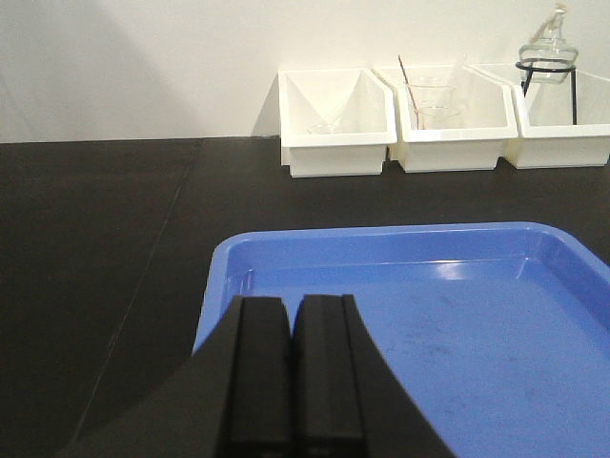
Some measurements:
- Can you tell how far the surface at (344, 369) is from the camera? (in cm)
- 8.5 cm
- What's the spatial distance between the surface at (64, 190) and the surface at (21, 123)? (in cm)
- 25.0 cm
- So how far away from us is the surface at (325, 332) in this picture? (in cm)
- 9.4 cm
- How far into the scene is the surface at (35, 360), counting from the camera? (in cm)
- 36.3 cm
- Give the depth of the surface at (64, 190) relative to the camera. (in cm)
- 64.7 cm
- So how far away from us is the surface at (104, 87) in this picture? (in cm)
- 78.8 cm
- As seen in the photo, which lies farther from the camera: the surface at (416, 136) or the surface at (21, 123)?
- The surface at (21, 123)
